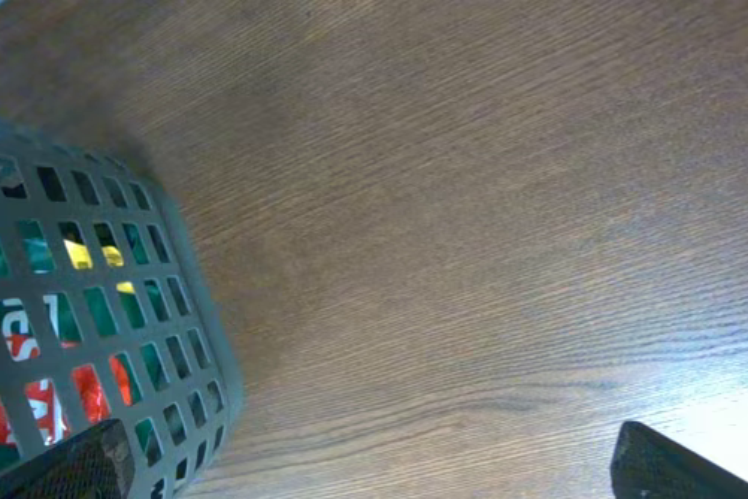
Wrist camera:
Is the container at pixel column 50, row 269 less than 90 mm from where the fingers end? (yes/no) No
